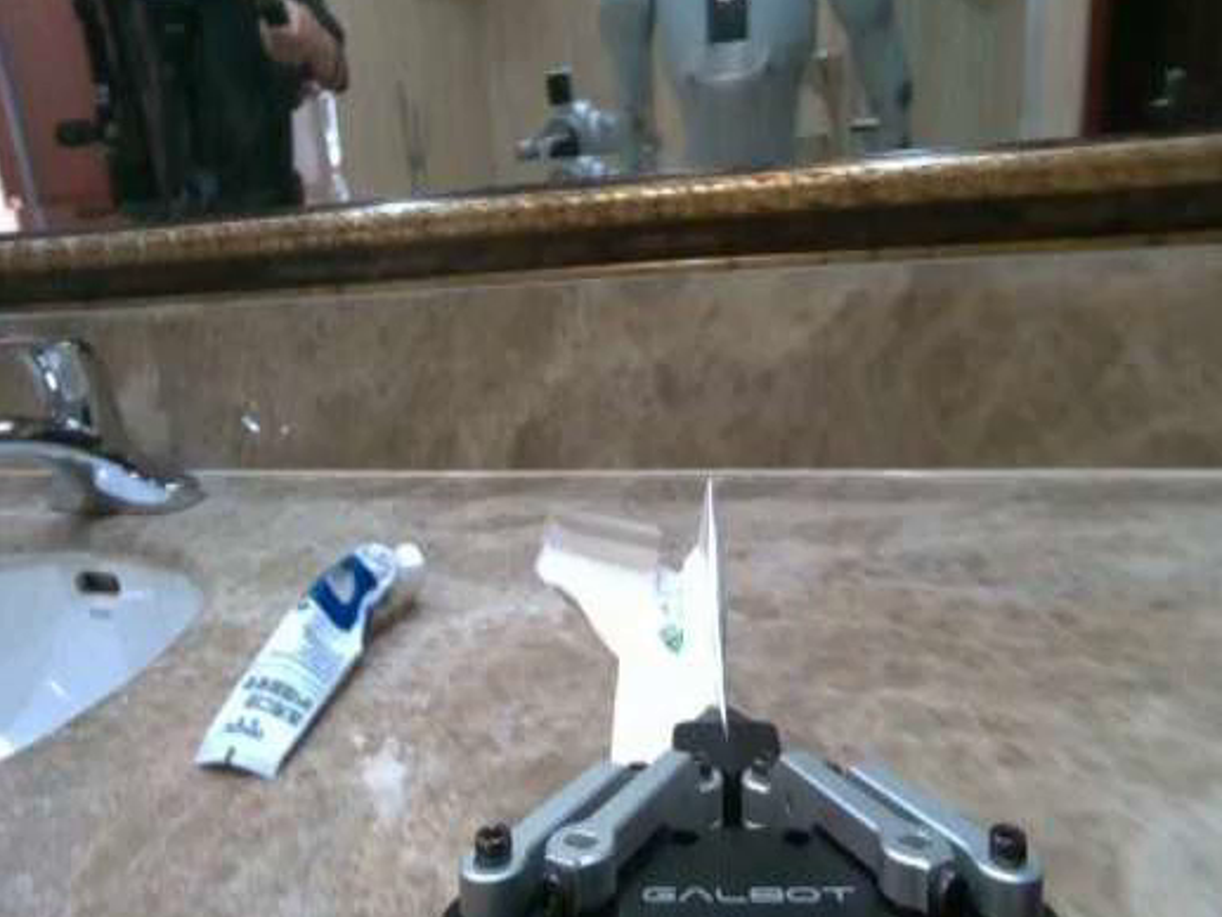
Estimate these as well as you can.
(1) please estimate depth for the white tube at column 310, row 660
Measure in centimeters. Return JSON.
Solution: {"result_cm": 40.9}
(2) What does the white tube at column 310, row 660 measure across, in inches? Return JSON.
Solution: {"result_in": 1.7}
